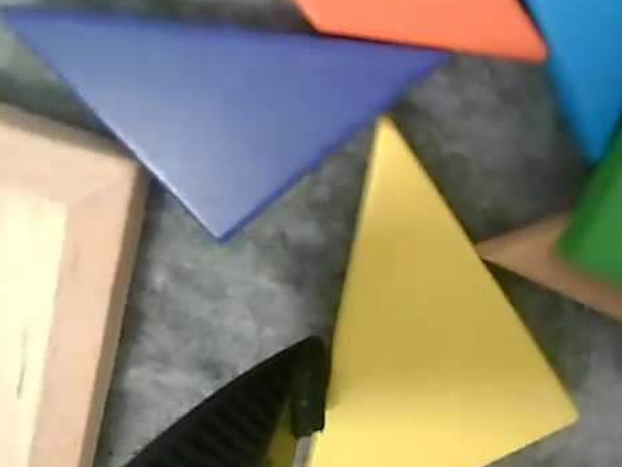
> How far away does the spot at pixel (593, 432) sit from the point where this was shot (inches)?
4.8
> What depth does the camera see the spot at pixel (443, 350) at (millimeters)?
107
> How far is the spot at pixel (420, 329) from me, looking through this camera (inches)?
4.2
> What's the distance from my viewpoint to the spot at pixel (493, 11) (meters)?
0.089
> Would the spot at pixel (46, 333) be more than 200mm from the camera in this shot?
No.
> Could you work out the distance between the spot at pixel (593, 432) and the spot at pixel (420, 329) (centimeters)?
5.0
